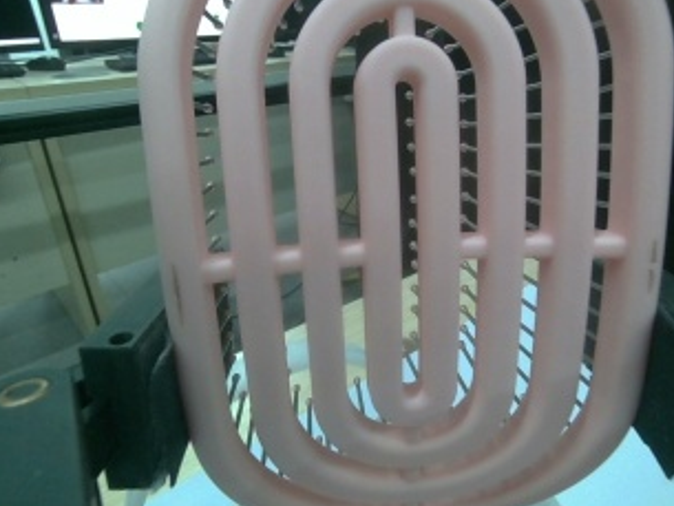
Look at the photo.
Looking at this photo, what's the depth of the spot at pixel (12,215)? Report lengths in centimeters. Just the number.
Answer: 112
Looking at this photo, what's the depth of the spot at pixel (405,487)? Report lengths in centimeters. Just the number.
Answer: 8
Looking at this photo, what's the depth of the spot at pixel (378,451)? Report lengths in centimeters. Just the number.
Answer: 8
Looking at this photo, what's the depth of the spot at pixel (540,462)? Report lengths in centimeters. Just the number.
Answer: 8
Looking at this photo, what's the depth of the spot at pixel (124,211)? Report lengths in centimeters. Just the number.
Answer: 128
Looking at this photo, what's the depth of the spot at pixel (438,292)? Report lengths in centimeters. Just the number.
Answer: 7
